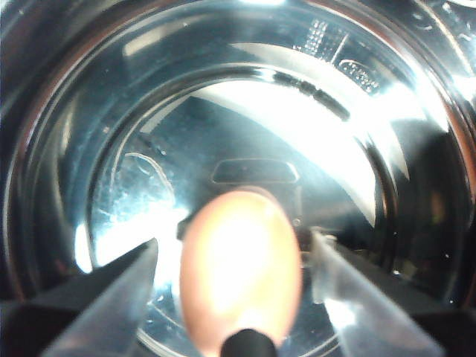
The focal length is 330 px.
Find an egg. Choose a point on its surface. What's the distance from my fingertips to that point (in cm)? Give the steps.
Where the fingertips would meet: at (243, 242), depth: about 13.4 cm
Egg: at (239, 272), depth: about 9.8 cm
Ahead = object depth - fingertip depth = 9.8 - 13.4 = -3.6 cm
Right of the fingertips: about -0.1 cm
Down from the fingertips: about 0.2 cm
Straight-line distance = sqrt(ahead^2 + right^2 + down^2) = sqrt((-3.6)^2 + (-0.1)^2 + 0.2^2) = 3.6 cm
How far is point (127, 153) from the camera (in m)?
0.150
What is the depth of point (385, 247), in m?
0.145
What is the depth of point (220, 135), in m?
0.147
